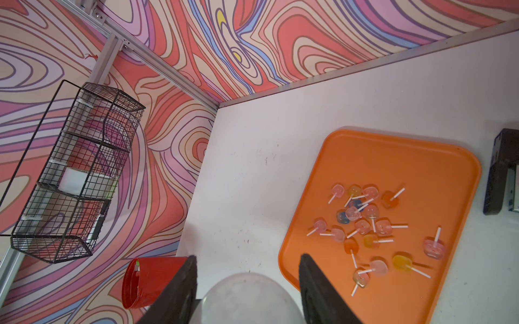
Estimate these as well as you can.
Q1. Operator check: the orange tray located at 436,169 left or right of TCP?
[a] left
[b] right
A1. b

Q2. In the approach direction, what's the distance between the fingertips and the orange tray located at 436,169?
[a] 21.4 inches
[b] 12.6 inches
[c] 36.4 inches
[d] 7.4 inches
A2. d

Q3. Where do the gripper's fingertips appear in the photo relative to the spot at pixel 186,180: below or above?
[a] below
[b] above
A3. a

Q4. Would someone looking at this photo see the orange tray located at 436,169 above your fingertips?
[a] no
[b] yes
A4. b

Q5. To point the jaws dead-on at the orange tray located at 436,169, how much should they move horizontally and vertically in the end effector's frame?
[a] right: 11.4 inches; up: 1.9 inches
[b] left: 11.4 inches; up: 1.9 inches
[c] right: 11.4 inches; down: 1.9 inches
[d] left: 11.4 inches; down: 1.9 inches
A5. c

